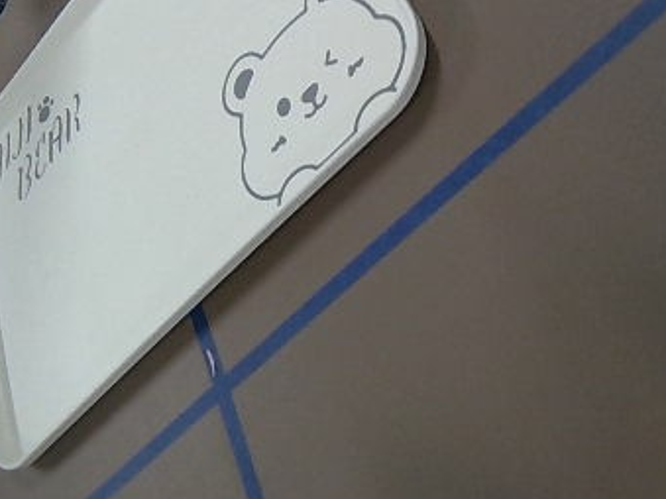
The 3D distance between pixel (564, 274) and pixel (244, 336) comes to 0.174m.
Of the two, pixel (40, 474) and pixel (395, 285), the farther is pixel (40, 474).
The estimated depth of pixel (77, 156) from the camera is 0.585m.
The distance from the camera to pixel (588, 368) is 0.319m.
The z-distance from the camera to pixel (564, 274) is 0.332m.
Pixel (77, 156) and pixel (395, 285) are 0.286m apart.
